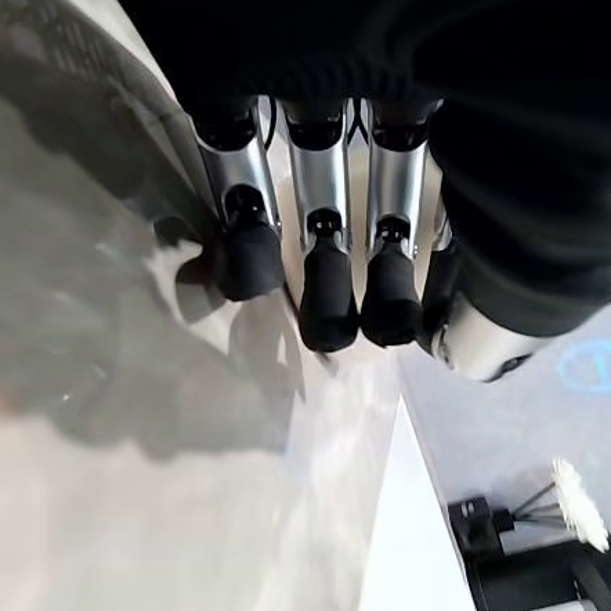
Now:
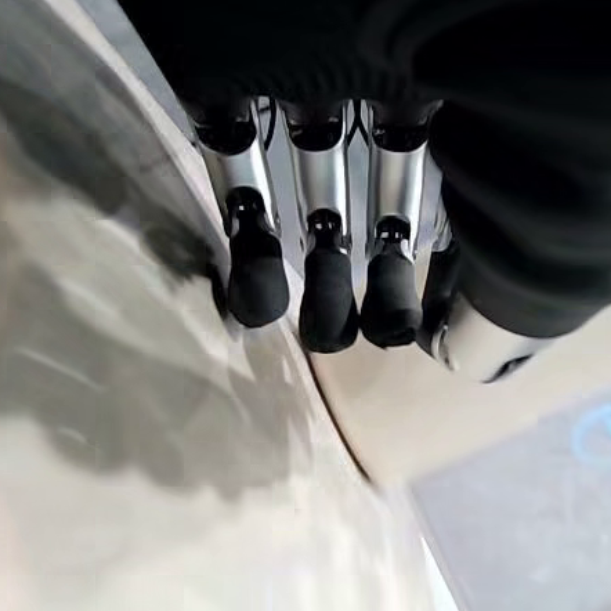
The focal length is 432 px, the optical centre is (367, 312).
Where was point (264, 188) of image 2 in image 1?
on the gripper
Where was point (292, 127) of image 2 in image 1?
on the gripper
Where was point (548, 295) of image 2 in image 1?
on the gripper
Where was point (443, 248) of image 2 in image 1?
on the gripper
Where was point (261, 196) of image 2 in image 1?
on the gripper
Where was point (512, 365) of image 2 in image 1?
on the gripper
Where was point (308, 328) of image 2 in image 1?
on the gripper
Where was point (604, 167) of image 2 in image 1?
on the gripper
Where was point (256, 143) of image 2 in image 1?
on the gripper
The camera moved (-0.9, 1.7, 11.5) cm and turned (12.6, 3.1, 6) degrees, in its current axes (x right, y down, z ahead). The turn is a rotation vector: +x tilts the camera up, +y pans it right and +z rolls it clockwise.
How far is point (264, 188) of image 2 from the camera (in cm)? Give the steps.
In image 1: it moves with the camera, so can't triangulate
Depth ≈ 12.6 cm
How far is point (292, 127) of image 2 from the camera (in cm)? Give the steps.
In image 1: it moves with the camera, so can't triangulate
Depth ≈ 11.6 cm
